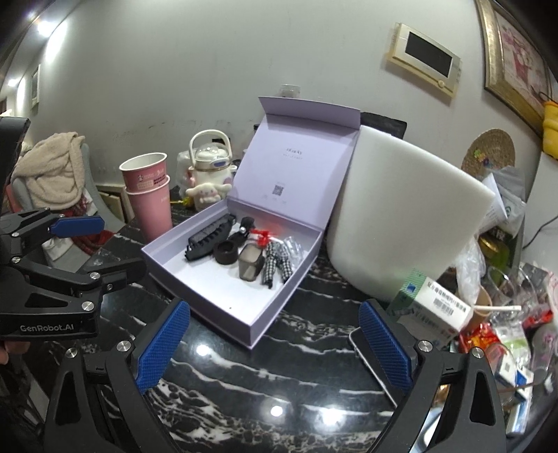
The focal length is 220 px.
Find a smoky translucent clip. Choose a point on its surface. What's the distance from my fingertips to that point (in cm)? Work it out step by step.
Where the fingertips would meet: at (277, 296), depth ≈ 12.9 cm
Smoky translucent clip: at (250, 266), depth ≈ 32.4 cm
Forward = object depth - fingertip depth = 32.4 - 12.9 = 19.5 cm
Right of the fingertips ≈ -3.9 cm
Down from the fingertips ≈ 0.7 cm
Straight-line distance = sqrt(forward^2 + right^2 + down^2) = sqrt(19.5^2 + (-3.9)^2 + 0.7^2) = 19.9 cm
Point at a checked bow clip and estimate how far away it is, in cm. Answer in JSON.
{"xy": [277, 262], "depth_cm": 36.3}
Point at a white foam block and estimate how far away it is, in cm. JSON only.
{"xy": [400, 216], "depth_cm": 25.3}
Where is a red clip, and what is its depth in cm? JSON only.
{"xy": [262, 237], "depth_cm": 40.8}
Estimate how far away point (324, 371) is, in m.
0.23
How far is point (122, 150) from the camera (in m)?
0.74
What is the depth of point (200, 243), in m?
0.38
